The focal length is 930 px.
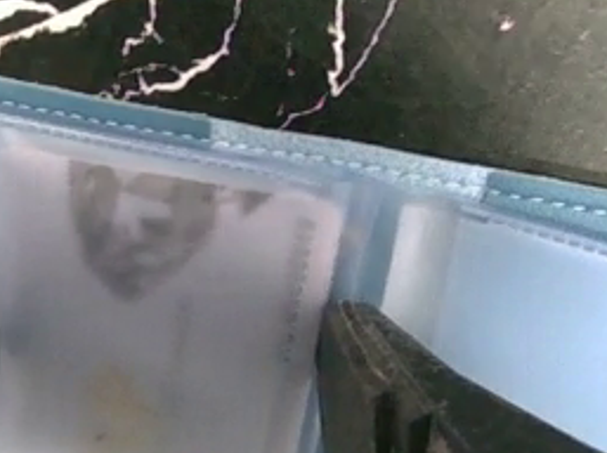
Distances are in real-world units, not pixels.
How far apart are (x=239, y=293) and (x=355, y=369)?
0.033m

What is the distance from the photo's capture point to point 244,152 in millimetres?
143

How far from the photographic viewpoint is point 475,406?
0.100 m

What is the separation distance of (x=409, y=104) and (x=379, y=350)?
0.136 ft

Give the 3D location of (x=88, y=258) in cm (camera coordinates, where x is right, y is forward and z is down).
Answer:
(-3.5, 14.7, 0.5)

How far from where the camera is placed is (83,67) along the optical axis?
14.7 cm

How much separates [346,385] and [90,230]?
4.9cm

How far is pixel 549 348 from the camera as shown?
14.4 centimetres

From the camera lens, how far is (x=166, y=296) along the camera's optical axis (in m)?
0.148

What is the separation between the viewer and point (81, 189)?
0.472 ft

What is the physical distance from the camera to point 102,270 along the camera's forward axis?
0.148m

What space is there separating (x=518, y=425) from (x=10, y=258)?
9.0cm

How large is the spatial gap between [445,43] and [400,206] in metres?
0.025

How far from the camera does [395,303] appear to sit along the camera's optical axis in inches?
5.75

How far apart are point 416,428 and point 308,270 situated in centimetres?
5.4

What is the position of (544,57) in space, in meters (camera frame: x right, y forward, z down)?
(0.034, 0.138, -0.024)

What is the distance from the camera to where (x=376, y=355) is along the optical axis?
11.8 centimetres

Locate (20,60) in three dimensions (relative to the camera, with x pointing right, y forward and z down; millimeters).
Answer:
(-46, 148, -27)
